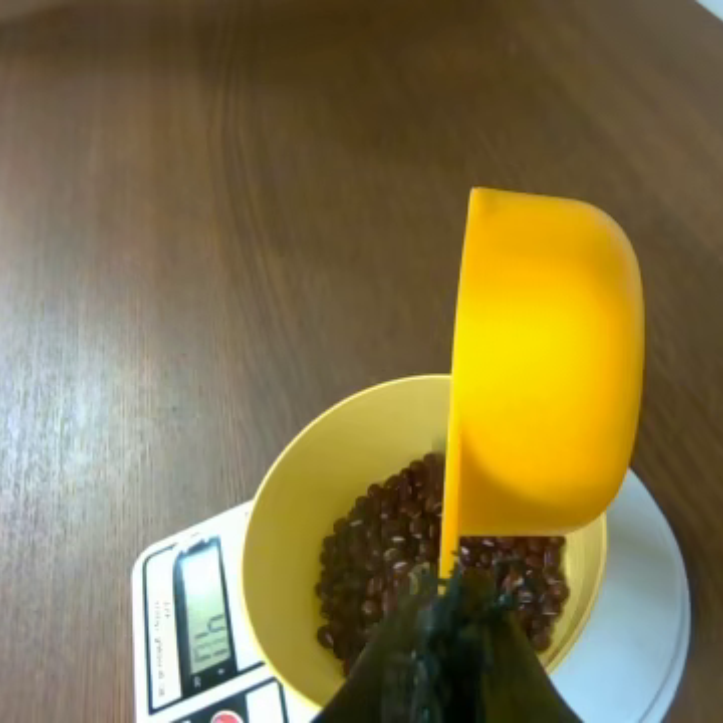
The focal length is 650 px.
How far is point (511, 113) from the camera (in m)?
0.487
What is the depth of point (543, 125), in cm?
47.3
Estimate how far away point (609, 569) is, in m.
0.236
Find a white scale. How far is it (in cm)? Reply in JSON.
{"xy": [205, 679], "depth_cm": 25.4}
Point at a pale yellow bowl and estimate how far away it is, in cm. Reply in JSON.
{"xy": [384, 428], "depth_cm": 25.6}
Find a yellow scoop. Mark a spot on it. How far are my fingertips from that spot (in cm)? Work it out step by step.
Where the fingertips would meet: at (454, 600), depth ≈ 9.5 cm
Yellow scoop: at (549, 328), depth ≈ 9.5 cm
Ahead = object depth - fingertip depth = 9.5 - 9.5 = 0.0 cm
Right of the fingertips ≈ 1.4 cm
Down from the fingertips ≈ -4.0 cm
Total distance = sqrt(ahead^2 + right^2 + down^2) = sqrt(0.0^2 + 1.4^2 + (-4.0)^2) = 4.2 cm
